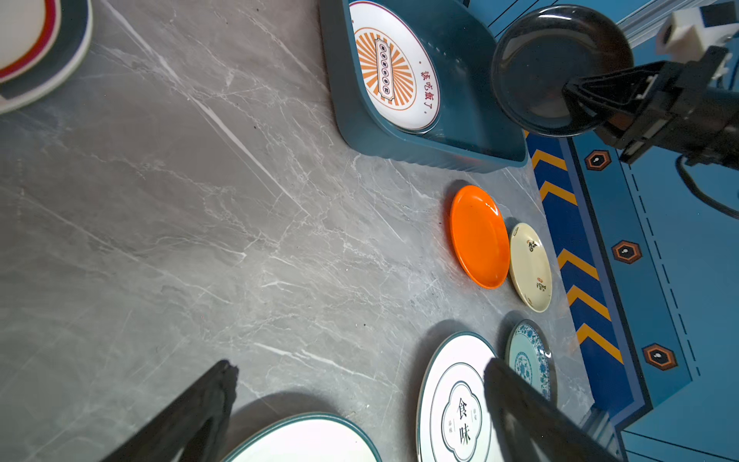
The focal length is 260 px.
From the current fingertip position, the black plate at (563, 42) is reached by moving 24.4 centimetres right, 13.3 centimetres up and 29.9 centimetres forward.
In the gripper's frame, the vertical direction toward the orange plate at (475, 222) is down.
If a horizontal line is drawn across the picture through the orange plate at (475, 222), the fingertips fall below it.
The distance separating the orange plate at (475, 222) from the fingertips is 38.5 centimetres.
